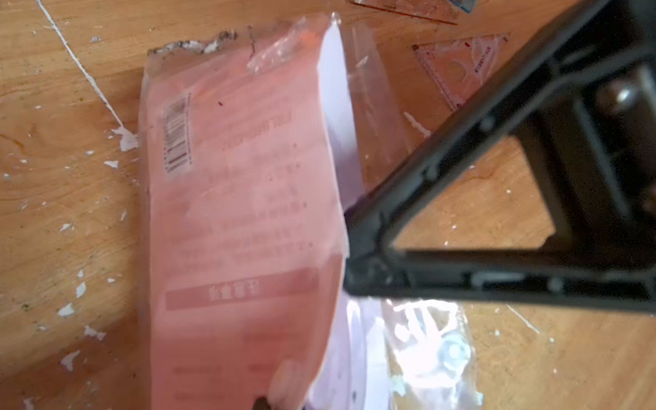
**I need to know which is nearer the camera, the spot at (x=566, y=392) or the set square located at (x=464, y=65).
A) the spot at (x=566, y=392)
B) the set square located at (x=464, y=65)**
A)

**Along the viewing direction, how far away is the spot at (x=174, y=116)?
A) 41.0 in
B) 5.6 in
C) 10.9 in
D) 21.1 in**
B)

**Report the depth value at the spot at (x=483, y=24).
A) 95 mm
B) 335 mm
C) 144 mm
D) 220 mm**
B)

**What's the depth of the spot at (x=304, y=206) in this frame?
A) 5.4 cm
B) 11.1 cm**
B)

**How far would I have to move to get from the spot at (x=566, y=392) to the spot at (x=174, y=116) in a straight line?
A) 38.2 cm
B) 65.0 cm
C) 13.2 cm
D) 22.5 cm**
D)

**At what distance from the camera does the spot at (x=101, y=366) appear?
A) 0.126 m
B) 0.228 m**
A)

